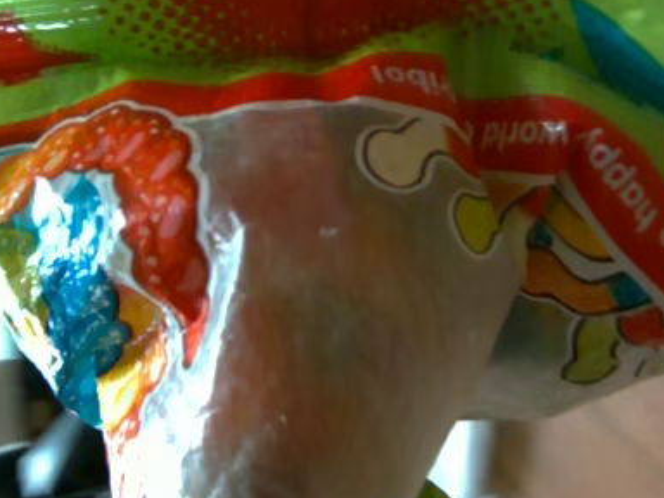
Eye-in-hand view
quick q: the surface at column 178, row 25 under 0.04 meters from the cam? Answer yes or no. no
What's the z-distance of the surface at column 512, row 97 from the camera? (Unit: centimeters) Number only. 9.3
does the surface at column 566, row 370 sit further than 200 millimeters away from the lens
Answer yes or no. no
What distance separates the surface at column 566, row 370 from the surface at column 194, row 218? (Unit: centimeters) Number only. 7.3
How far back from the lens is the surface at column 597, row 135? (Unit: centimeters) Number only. 9.3
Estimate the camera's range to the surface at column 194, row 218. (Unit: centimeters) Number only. 7.5
